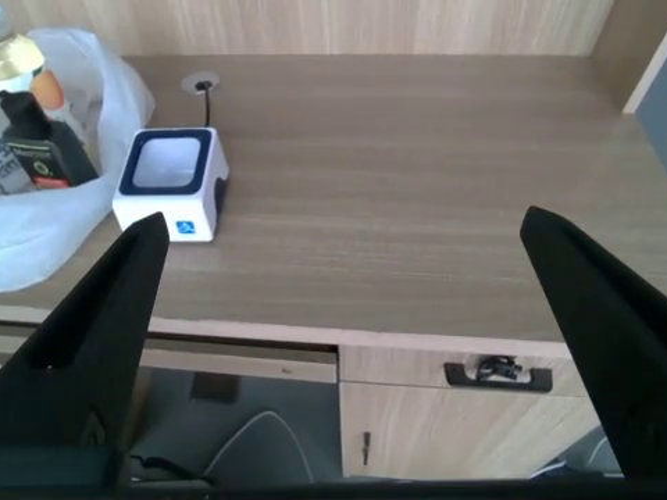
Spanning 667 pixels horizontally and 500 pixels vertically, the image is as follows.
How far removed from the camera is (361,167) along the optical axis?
539 mm

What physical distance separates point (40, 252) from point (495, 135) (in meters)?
0.527

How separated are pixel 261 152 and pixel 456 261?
269 mm

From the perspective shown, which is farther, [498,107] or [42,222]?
[498,107]

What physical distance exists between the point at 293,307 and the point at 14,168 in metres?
0.400

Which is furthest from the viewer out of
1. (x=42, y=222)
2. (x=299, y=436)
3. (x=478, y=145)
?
(x=299, y=436)

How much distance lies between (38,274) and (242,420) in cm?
69.4

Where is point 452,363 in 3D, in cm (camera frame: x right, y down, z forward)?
(12.1, 11.5, 46.8)

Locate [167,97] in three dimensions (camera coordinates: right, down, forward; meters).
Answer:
(-0.236, -0.218, 0.630)

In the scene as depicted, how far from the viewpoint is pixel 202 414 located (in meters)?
1.016

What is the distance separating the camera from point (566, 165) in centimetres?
54.0

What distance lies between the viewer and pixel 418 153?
55.3cm

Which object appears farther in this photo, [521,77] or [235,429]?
[235,429]

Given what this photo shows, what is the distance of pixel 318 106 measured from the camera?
612 mm

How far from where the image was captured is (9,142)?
432 millimetres

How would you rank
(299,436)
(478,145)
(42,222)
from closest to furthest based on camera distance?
(42,222) → (478,145) → (299,436)

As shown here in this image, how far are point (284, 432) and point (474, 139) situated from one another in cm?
74.6

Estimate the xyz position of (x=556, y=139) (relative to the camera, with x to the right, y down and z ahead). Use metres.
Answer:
(0.275, -0.137, 0.568)

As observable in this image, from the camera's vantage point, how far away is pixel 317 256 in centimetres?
46.3

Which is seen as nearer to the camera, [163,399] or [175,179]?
[175,179]

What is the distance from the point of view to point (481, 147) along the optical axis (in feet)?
1.835

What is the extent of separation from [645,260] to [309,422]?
75.5 cm

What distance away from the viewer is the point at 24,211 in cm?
39.4
